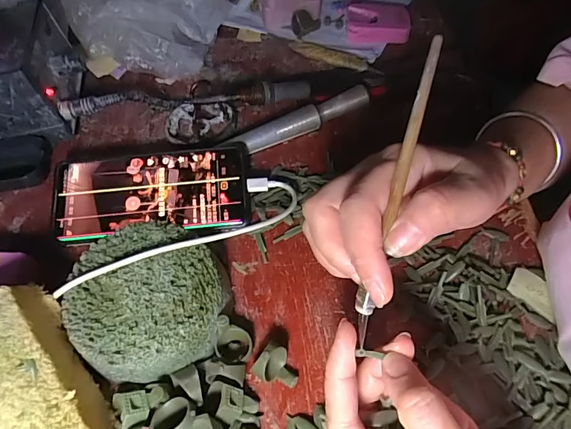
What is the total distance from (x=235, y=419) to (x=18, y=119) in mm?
312

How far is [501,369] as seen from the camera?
267 millimetres

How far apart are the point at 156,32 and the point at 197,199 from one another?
0.197 m

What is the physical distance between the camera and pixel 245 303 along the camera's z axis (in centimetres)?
30.3

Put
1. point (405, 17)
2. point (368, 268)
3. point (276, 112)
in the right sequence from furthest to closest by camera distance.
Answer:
point (405, 17)
point (276, 112)
point (368, 268)

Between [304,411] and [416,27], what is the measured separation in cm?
46.4

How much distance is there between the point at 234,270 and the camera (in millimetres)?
319

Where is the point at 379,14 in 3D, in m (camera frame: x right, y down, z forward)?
(0.114, -0.242, 0.488)

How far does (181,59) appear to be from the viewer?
429mm

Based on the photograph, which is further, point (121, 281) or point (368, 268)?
point (121, 281)

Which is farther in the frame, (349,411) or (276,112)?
(276,112)

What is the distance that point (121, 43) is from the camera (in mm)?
402

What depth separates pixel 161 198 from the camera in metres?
0.338

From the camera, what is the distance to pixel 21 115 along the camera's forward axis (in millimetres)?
353

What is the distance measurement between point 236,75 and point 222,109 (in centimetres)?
7.9

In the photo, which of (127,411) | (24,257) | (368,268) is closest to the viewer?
(368,268)

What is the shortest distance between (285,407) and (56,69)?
0.359 m

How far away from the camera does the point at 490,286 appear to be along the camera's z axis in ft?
0.967

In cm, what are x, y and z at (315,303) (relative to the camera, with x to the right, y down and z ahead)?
(2.2, 6.7, 30.1)

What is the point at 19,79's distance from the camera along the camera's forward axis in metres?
0.327

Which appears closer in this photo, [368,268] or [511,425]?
[368,268]

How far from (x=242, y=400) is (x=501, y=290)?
19.8 cm

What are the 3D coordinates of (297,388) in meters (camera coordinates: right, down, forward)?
(0.008, 0.116, 0.270)
